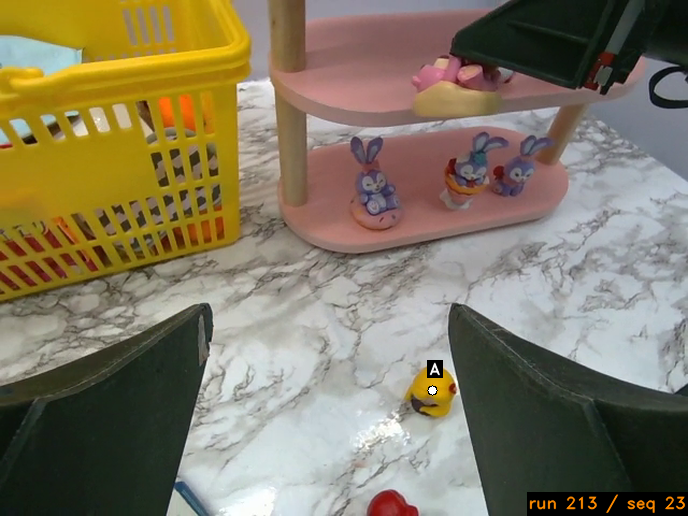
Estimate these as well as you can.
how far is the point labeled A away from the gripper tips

about 23.2 centimetres

